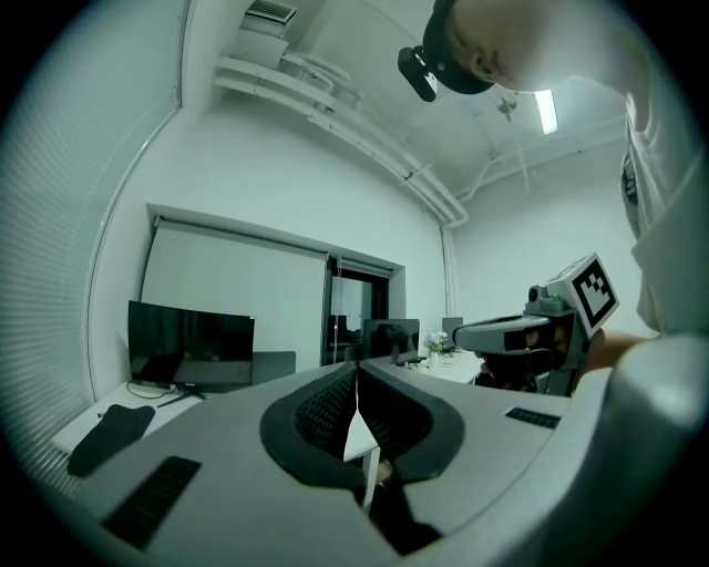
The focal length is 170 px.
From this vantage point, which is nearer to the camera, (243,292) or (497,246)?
(243,292)

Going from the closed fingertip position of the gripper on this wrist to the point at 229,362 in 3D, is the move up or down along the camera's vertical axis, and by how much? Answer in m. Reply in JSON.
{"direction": "down", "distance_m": 0.364}

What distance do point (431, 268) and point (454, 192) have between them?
69.70 inches

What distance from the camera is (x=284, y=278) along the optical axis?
1249 millimetres

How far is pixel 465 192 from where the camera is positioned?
8.328 feet

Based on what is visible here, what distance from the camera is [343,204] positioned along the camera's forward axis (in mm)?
1523

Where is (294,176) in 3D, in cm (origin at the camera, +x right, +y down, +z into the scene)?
(-53.2, -91.0, 125.1)

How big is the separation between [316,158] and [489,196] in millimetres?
2928

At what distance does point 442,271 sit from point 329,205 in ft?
6.790

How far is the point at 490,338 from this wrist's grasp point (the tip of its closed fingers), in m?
0.127

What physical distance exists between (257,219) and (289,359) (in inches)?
38.18

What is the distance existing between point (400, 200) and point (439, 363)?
2.073 meters

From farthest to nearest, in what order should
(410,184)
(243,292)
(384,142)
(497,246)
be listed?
(497,246) → (410,184) → (384,142) → (243,292)

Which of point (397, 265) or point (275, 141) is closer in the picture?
point (275, 141)

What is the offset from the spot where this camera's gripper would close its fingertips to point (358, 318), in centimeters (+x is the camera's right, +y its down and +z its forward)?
(1.6, 35.1, 174.1)

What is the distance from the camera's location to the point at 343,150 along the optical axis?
166.0 centimetres

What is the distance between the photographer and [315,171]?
138.4 cm

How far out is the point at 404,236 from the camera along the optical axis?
2.043 metres

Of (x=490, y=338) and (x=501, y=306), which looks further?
(x=501, y=306)

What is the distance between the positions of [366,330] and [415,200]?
2223 mm

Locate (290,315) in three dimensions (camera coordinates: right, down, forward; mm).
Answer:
(-508, 255, 1240)

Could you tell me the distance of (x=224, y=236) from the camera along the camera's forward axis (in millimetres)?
1012

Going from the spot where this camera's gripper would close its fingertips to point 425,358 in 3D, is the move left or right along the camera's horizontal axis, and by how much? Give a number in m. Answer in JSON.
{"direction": "right", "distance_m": 0.743}

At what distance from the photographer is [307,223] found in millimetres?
1266

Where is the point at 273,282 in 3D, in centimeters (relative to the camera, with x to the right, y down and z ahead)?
(-62.9, 0.4, 119.1)

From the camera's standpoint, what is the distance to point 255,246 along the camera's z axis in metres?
1.145

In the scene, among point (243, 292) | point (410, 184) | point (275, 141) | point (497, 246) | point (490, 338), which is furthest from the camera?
point (497, 246)
